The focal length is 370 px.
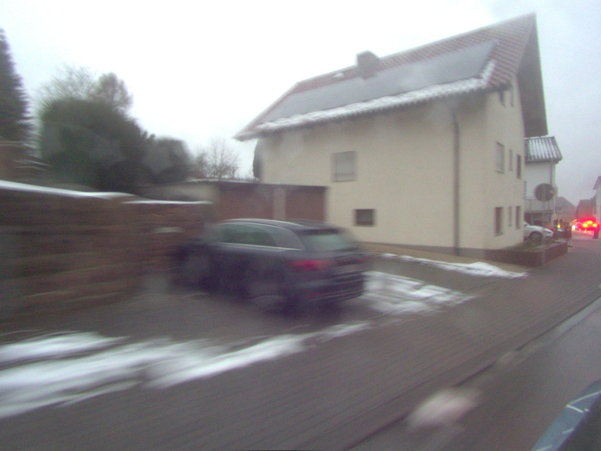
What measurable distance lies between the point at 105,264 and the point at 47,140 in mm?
3564

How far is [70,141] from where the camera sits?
297 inches

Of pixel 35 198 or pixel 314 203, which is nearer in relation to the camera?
pixel 35 198

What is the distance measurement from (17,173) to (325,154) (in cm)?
1268

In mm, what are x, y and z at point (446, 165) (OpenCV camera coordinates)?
(5540, -2206, 14546)

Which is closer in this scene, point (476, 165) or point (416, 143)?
point (476, 165)

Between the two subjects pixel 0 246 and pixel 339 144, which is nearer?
pixel 0 246

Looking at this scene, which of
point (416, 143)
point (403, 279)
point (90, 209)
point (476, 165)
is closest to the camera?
point (90, 209)

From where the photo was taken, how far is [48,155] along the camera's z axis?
24.3 feet

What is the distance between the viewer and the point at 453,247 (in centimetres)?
1455

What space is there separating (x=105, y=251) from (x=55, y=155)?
3031 mm

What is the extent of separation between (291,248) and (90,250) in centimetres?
312

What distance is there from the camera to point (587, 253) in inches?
726

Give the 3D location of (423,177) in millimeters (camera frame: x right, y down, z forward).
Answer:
(4847, -1848, 15090)

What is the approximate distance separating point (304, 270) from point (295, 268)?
0.41 ft

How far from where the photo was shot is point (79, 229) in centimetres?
548

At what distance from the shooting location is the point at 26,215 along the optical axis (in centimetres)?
492

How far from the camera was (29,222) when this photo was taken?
495 centimetres

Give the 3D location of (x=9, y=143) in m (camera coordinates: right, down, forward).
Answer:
(-5.69, -1.55, 6.95)

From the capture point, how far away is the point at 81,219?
219 inches

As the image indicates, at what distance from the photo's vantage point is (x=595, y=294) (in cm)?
826

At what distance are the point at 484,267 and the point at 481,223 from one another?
312cm

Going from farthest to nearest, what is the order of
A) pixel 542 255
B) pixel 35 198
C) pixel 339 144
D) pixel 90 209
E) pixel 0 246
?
1. pixel 339 144
2. pixel 542 255
3. pixel 90 209
4. pixel 35 198
5. pixel 0 246
